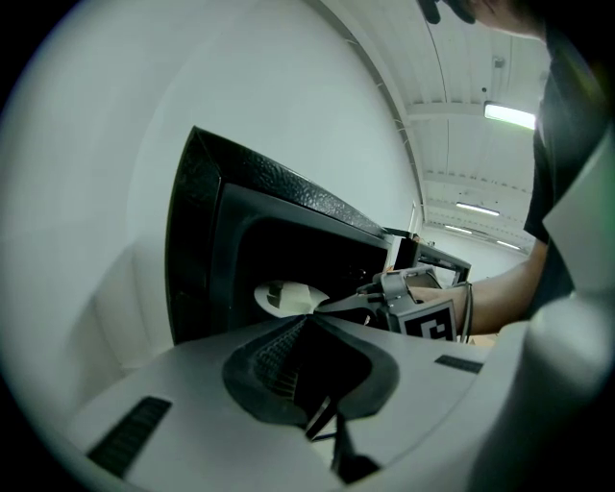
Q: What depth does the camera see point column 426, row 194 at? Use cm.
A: 322.7 centimeters
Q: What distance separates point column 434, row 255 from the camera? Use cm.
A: 27.6 centimeters
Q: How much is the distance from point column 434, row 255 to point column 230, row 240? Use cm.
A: 39.6 centimeters
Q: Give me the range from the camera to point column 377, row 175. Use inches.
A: 50.5 inches
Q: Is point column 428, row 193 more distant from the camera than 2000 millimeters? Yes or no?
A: yes
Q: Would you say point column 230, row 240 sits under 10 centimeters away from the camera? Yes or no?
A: yes
